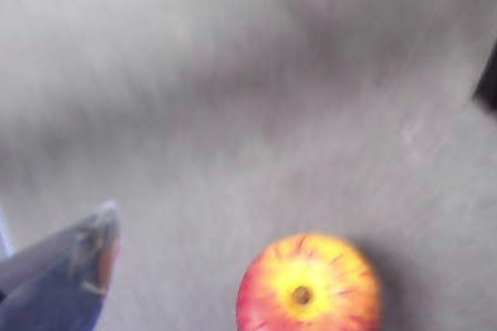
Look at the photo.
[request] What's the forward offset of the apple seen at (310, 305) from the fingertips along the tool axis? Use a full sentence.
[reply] Moving straight along its axis, the tool tip reaches the level of the apple seen at (310, 305) after 4 in.
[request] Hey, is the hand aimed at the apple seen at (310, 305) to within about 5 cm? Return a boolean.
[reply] False
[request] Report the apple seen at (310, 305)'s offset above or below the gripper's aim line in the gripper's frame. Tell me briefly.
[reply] Move the gripper 4 in down.
